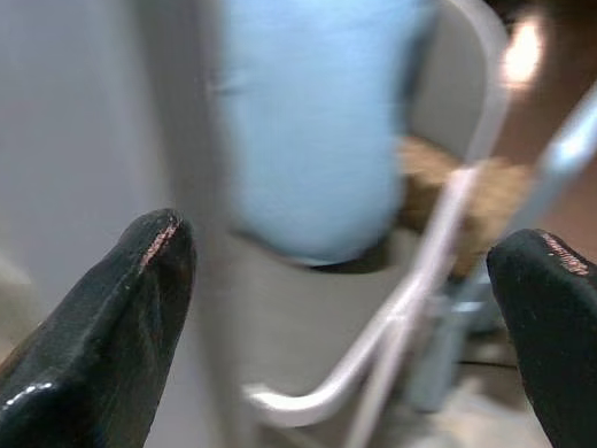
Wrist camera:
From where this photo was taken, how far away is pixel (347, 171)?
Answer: Roughly 57.9cm from the viewpoint.
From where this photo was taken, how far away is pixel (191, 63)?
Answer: Roughly 20.7cm from the viewpoint.
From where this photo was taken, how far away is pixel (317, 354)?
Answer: Roughly 54.8cm from the viewpoint.
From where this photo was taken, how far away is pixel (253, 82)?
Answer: Roughly 62.5cm from the viewpoint.
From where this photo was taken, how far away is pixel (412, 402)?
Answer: Roughly 91.9cm from the viewpoint.
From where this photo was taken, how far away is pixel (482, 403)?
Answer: Roughly 92.2cm from the viewpoint.
